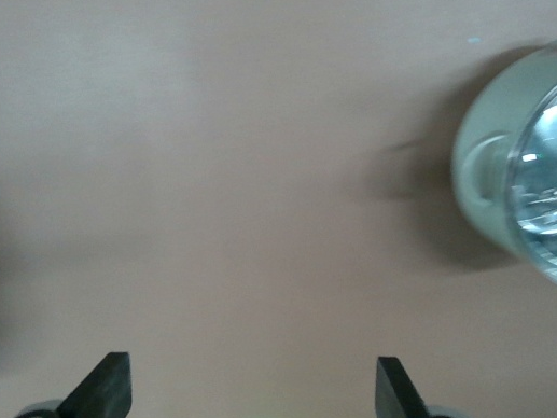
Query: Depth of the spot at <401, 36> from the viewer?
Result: ~19 in.
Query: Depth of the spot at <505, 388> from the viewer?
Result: ~25 in.
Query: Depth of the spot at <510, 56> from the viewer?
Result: ~19 in.
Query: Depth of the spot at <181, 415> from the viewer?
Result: ~25 in.
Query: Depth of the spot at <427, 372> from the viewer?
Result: ~24 in.
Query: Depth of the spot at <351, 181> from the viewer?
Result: ~21 in.
